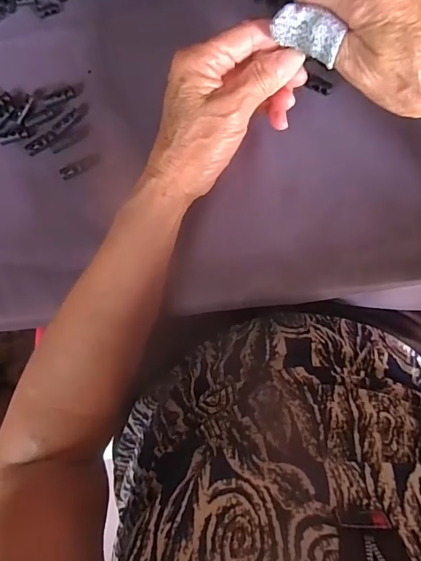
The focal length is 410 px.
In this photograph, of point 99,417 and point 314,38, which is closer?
point 314,38

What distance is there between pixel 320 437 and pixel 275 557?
85 mm

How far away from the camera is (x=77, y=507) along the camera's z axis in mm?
272

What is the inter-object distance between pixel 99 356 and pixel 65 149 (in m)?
0.166

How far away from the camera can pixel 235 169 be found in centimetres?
30.9

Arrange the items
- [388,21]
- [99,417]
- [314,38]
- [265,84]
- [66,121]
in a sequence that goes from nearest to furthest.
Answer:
[388,21], [314,38], [265,84], [99,417], [66,121]

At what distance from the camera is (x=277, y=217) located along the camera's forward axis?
1.022 feet

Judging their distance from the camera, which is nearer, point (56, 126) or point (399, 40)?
point (399, 40)

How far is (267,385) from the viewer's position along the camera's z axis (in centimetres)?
29.7

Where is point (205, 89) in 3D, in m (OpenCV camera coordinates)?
(-0.003, -0.117, 0.254)

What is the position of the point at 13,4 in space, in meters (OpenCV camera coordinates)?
(-0.156, -0.218, 0.328)

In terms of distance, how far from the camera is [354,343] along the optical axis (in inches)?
12.69

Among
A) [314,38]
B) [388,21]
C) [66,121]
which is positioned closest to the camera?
[388,21]

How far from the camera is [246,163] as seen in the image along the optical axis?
0.309 m

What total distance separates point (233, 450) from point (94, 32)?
0.327 m

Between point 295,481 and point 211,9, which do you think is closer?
point 295,481

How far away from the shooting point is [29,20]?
329 millimetres

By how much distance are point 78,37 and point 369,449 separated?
365 millimetres

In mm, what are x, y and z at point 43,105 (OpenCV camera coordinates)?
(-133, -139, 329)

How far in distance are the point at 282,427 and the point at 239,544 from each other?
8.3 centimetres

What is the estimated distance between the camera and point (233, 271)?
0.316 m

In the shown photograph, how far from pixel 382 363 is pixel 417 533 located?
5.19 inches

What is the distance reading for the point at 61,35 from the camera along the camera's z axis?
32.9 centimetres
